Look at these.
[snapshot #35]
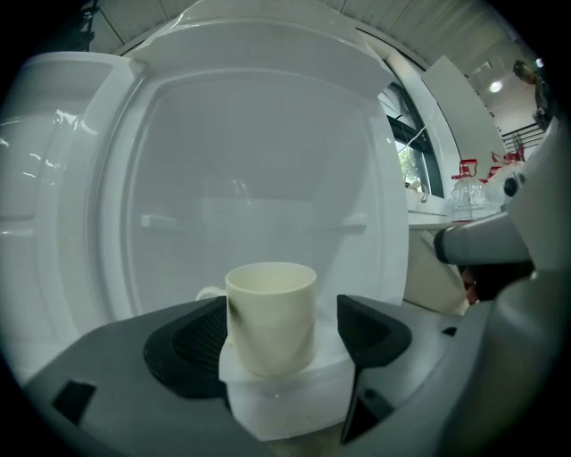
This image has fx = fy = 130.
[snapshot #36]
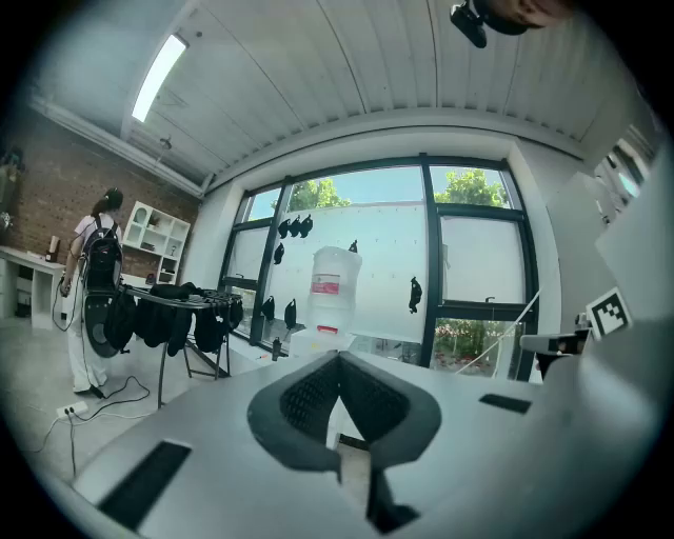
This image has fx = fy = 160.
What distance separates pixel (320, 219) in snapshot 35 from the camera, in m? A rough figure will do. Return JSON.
{"estimate_m": 0.22}

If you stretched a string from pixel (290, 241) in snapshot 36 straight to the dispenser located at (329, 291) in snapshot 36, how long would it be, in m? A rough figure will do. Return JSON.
{"estimate_m": 1.21}

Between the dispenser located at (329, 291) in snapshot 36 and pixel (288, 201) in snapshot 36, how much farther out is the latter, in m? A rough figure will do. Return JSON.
{"estimate_m": 1.23}

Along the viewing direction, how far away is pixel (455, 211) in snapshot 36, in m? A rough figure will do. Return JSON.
{"estimate_m": 1.12}

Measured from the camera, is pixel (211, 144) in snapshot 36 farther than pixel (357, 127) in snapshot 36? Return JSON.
{"estimate": true}

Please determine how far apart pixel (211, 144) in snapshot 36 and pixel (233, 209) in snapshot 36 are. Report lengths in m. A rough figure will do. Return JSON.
{"estimate_m": 1.15}

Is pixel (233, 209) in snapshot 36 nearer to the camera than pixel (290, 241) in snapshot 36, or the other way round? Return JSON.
{"estimate": "pixel (290, 241) in snapshot 36"}

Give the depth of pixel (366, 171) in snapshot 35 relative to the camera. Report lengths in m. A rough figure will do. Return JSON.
{"estimate_m": 0.12}

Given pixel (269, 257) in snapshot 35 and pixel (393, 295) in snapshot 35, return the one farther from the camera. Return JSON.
{"estimate": "pixel (269, 257) in snapshot 35"}

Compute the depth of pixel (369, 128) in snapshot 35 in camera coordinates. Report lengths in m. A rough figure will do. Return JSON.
{"estimate_m": 0.11}

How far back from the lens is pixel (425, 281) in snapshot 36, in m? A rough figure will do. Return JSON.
{"estimate_m": 1.19}

